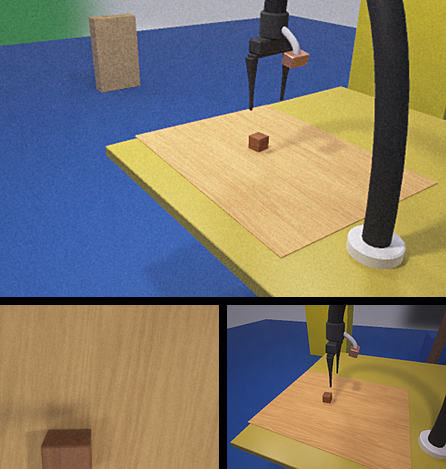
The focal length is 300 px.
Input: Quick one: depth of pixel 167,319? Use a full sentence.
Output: From where the picture was taken, pixel 167,319 is about 22.7 centimetres away.
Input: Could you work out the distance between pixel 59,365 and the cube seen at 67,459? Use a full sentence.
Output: A string stretched from pixel 59,365 to the cube seen at 67,459 would measure 7.2 centimetres.
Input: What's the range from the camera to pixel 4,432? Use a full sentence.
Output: The distance from the camera to pixel 4,432 is 24.2 centimetres.
